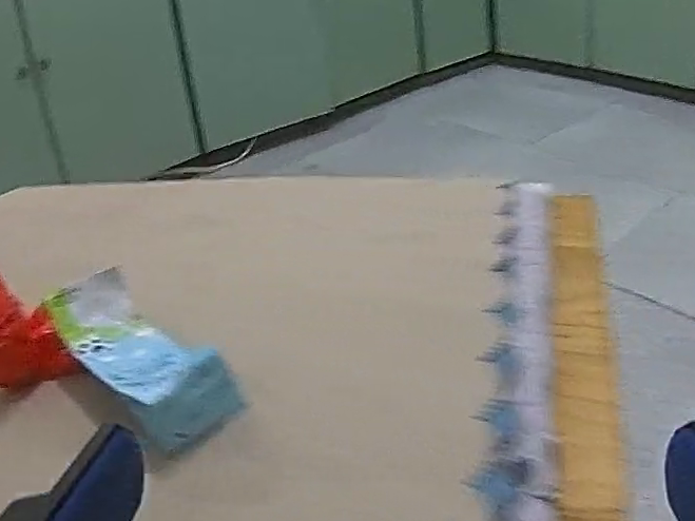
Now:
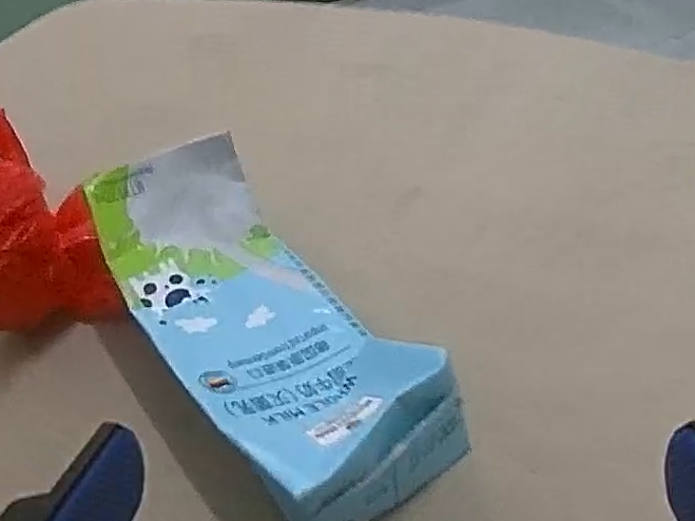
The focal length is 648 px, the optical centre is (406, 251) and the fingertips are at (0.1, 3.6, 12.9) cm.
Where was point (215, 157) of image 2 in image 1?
[110, 280]
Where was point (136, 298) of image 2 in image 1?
[78, 351]
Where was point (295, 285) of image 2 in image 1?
[158, 339]
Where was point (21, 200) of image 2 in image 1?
[11, 310]
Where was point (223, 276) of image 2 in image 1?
[119, 338]
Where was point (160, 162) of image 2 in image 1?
[83, 285]
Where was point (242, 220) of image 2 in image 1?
[127, 311]
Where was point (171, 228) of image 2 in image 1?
[92, 317]
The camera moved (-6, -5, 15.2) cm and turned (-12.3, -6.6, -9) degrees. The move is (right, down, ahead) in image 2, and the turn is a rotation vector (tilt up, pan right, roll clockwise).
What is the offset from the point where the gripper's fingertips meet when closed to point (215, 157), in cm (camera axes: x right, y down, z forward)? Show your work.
In image 1: (110, 280)
Lens distortion: large, but it mostly cancels out here
With the camera's turn undone = (110, 280) rotated by (12.3, 6.6, 9) degrees = (201, 102)
Disparity in y = 102 - 157 = -55 px
Pixels from centre = 102 - 251 = -149 px
Depth = (focal length * move down - pixels from centre * move ahead) / disparity = (648 * (-5) - (-149) * 15.2) / (-55) = (-3240 - (-2264.8)) / (-55) = -975.2 / (-55) = 17.7 cm
Right of the camera: about -5.5 cm
Down from the camera: about -2.7 cm
From the fingertips = (right, down, depth) - fingertips = (-5.5, -2.7, 17.7) - (0.1, 3.6, 12.9) = (-5.6, -6.3, 4.8) cm
Is that point where the fingertips would close? no
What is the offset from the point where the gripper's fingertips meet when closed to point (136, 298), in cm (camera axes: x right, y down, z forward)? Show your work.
In image 1: (78, 351)
Lens distortion: large, but it mostly cancels out here
With the camera's turn undone = (78, 351) rotated by (12.3, 6.6, 9) degrees = (167, 166)
Disparity in y = 166 - 298 = -132 px
Pixels from centre = 166 - 251 = -85 px
Depth = (focal length * move down - pixels from centre * move ahead) / disparity = (648 * (-5) - (-85) * 15.2) / (-132) = (-3240 - (-1292)) / (-132) = -1948 / (-132) = 14.8 cm
Right of the camera: about -6.6 cm
Down from the camera: about 1.2 cm
From the fingertips = (right, down, depth) - fingertips = (-6.6, 1.2, 14.8) - (0.1, 3.6, 12.9) = (-6.7, -2.4, 1.9) cm
Is that point where the fingertips would close? no
